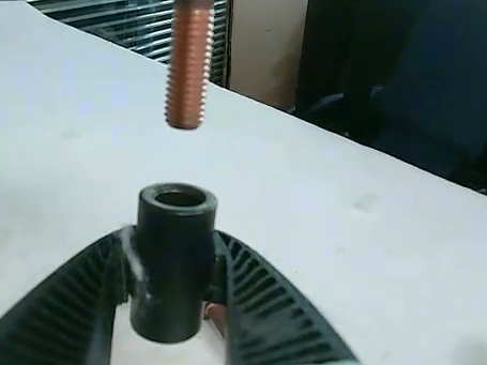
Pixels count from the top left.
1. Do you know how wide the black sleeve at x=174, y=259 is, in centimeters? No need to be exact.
around 2 centimeters
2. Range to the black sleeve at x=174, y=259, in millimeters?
around 118 millimeters
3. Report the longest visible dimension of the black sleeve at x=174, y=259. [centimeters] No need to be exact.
around 4 centimeters
